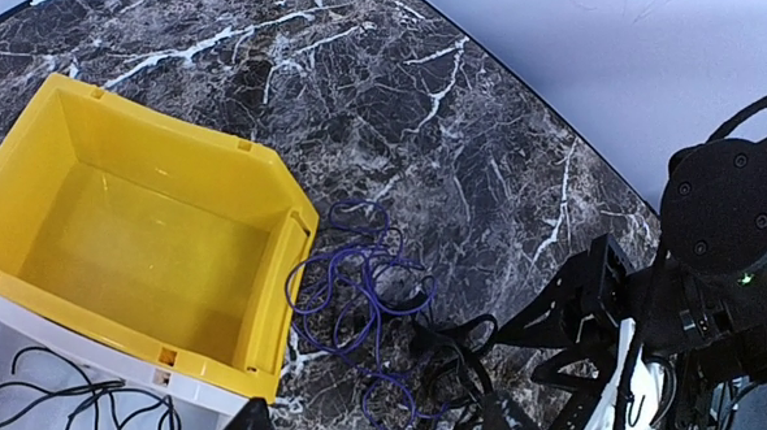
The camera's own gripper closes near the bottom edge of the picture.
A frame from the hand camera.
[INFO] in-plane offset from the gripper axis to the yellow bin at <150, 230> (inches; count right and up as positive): -5.5, -1.8
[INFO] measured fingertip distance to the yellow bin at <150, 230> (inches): 8.6
